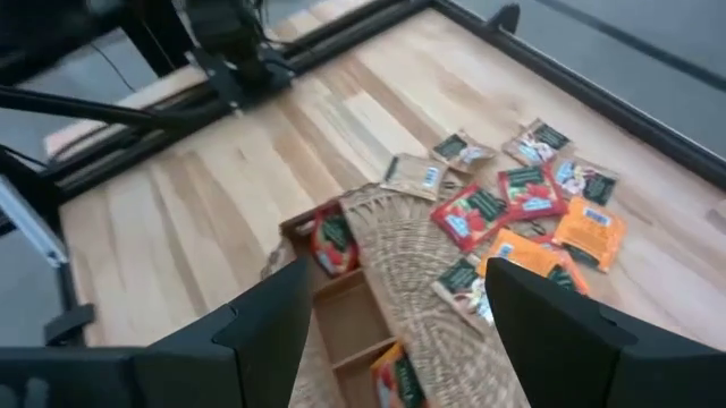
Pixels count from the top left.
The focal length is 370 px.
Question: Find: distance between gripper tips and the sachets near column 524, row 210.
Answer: Around 38.2 cm, I'd say.

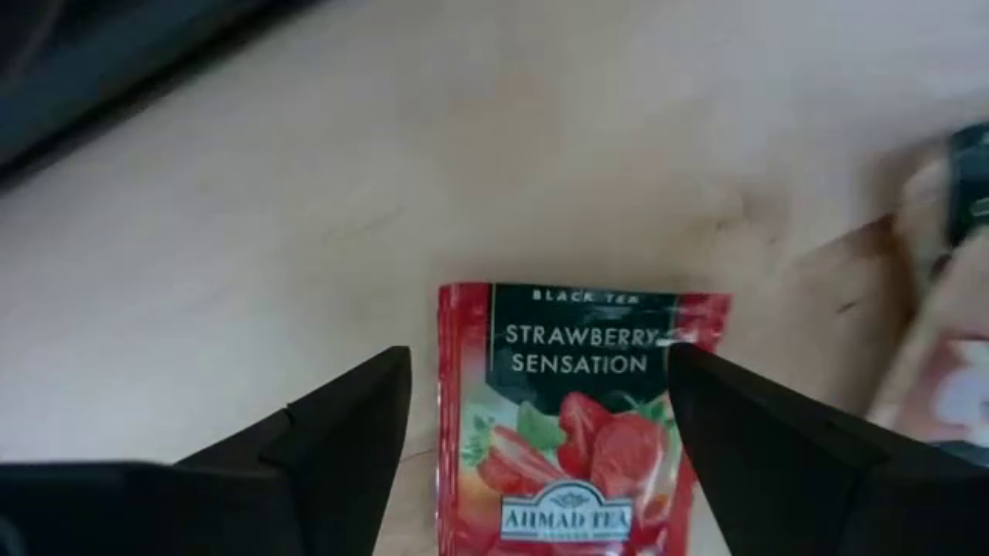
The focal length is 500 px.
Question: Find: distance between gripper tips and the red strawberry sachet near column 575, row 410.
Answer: Around 1.4 cm, I'd say.

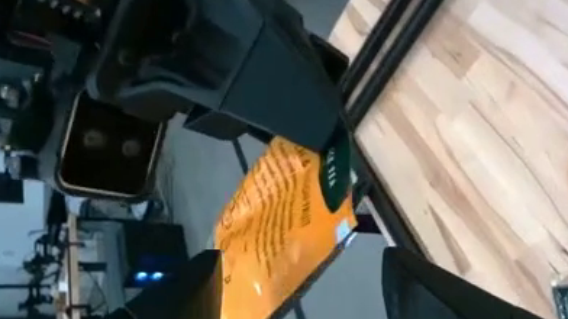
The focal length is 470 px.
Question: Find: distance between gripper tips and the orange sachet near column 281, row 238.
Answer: Around 1.4 cm, I'd say.

